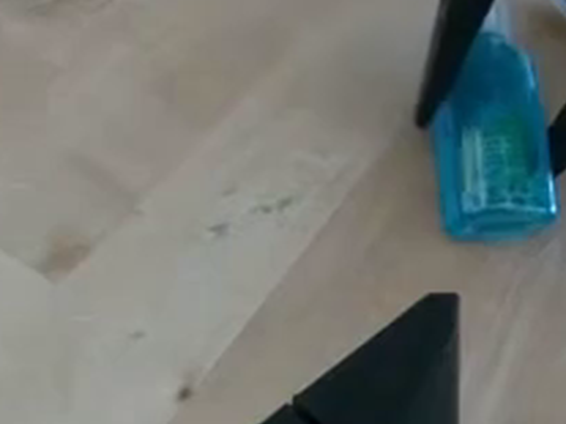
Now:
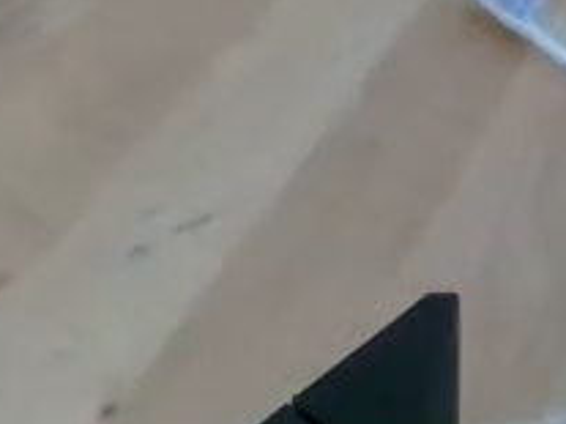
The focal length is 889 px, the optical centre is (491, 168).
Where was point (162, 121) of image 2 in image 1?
[246, 96]
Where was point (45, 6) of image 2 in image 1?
out of view
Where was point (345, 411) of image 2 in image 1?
on the gripper
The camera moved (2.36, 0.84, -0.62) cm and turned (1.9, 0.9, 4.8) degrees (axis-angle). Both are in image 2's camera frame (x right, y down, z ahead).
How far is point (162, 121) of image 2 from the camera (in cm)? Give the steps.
Match in image 1: (246, 96)
Lens distortion: small
Corrected for the turn = (246, 96) rotated by (-1.9, -0.9, -4.8) degrees = (227, 147)
Parallax in x = 227 - 162 = 65 px
Pixels from centre = 227 - 491 = -264 px
Depth = (focal length · move right - pixels from centre · move ahead) / parallax = (889 · 2.36 - (-264) · (-0.62)) / 65 = (2098.04 - 163.68) / 65 = 1934.36 / 65 = 29.8 cm
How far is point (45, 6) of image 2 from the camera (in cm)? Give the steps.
Match in image 1: out of view, so can't triangulate
Depth by eye ≈ 30.6 cm
